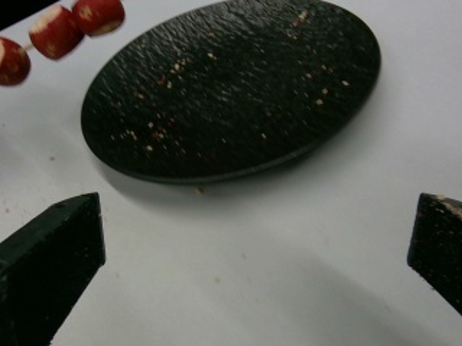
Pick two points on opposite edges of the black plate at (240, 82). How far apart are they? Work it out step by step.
Actual span: about 19.9 cm
Edge pixels: (82, 129), (378, 49)
Apparent span = sqrt((378 - 82)^2 + (129 - 49)^2) = 307 px
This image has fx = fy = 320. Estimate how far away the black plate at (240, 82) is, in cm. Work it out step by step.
Distance = focal length * actual span / apparent span = 320 * 19.9 / 307 = 20.7 cm
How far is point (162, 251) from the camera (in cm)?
16.5
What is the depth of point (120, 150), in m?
0.195
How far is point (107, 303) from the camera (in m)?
0.153
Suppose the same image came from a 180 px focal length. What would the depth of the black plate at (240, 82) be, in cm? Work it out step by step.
Distance = focal length * actual span / apparent span = 180 * 19.9 / 307 = 11.7 cm
